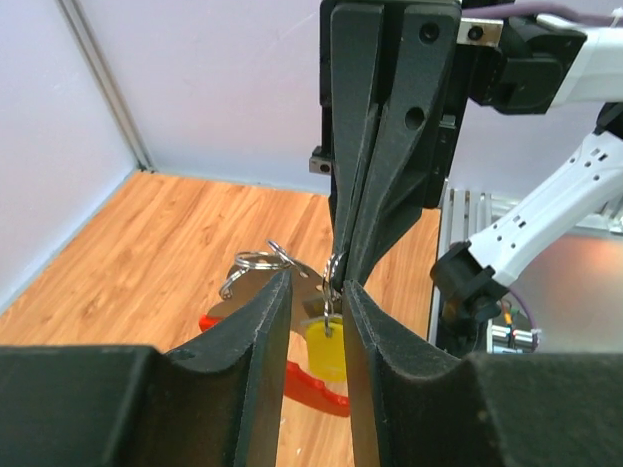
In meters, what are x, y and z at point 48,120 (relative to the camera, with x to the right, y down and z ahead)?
(-0.496, -0.213, 0.735)

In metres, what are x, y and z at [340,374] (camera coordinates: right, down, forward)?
(0.013, 0.063, 0.173)

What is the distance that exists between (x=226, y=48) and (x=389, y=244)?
65.6 centimetres

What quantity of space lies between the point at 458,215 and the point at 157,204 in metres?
0.63

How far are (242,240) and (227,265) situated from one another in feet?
0.21

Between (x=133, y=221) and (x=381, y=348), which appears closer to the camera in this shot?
(x=381, y=348)

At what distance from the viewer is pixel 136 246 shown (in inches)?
30.13

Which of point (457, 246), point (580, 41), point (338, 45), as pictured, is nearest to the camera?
point (338, 45)

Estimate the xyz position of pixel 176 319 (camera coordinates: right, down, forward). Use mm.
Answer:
(-221, 141, 639)

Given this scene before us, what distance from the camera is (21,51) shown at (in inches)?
26.43

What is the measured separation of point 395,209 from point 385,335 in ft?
0.40

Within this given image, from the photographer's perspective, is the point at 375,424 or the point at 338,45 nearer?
the point at 375,424

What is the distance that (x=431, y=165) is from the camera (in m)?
0.20

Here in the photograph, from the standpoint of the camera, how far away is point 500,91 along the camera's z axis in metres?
0.26

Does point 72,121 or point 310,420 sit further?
point 72,121

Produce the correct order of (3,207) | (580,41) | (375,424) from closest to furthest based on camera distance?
1. (375,424)
2. (580,41)
3. (3,207)

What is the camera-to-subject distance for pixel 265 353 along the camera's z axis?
0.08 metres

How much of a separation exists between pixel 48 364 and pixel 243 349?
4.7 centimetres

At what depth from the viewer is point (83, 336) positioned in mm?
631

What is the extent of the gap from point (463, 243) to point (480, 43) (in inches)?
14.24

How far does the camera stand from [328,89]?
7.54 inches

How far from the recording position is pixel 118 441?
31mm

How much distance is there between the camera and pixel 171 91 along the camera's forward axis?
820 millimetres
